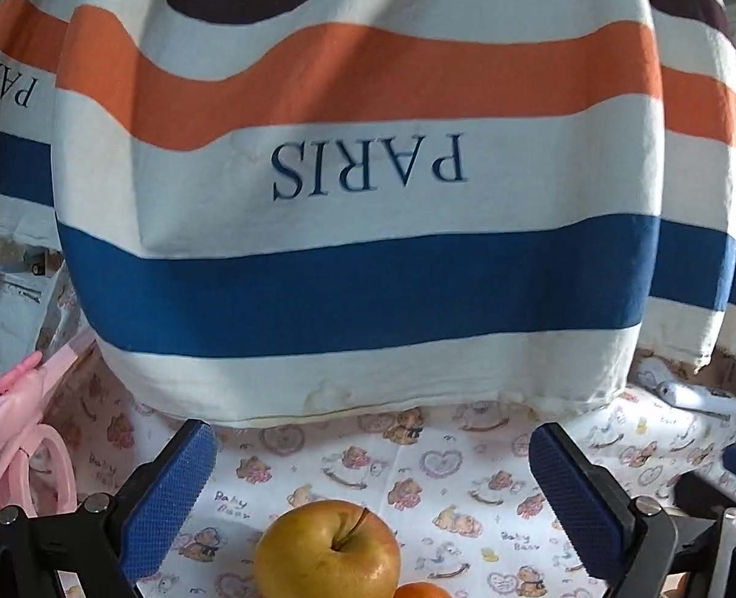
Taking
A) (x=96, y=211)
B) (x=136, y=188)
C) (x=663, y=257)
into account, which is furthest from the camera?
(x=663, y=257)

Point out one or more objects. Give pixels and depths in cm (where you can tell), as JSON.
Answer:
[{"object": "yellow apple", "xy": [328, 564], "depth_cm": 16.0}, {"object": "pink toy", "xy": [7, 493]}]

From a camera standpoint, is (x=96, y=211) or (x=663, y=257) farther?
(x=663, y=257)

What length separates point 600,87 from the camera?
0.17 m

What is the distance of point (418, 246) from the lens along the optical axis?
0.22 meters

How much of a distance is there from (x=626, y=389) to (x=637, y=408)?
38mm

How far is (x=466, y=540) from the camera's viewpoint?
0.898 ft

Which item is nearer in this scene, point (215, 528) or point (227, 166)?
point (227, 166)

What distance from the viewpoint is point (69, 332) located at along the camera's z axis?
262 mm

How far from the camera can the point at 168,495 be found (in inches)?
2.95

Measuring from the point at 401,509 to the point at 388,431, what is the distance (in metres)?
0.08

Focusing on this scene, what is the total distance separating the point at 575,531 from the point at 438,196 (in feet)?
0.63

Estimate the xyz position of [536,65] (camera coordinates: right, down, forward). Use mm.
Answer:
(115, -162, 202)

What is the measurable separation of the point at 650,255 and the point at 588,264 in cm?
4.2

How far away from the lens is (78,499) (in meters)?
0.21

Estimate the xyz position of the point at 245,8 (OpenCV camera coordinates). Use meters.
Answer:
(-0.094, -0.224, 0.211)

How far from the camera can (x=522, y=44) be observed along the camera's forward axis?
20.4 cm

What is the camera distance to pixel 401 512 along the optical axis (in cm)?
29.0
